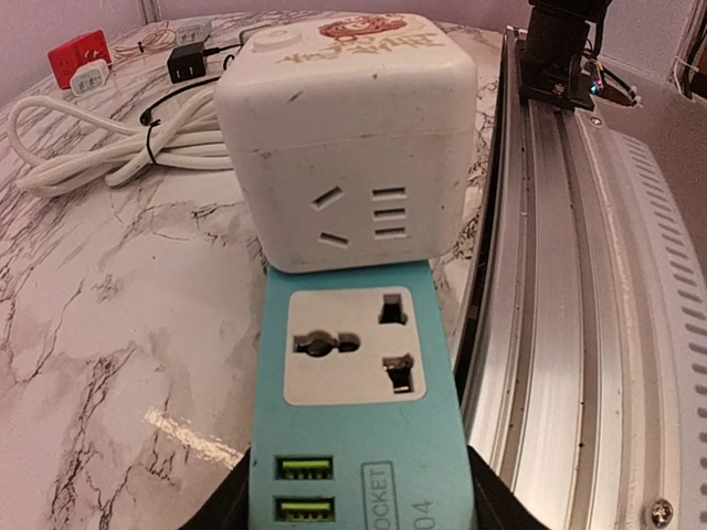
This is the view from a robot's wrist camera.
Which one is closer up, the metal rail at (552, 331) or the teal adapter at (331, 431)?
teal adapter
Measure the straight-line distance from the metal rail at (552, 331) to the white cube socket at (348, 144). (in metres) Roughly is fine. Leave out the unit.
0.11
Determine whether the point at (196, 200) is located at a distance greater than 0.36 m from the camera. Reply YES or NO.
NO
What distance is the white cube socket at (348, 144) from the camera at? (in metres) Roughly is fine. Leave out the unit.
0.08
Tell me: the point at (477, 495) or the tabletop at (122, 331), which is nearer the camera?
point at (477, 495)
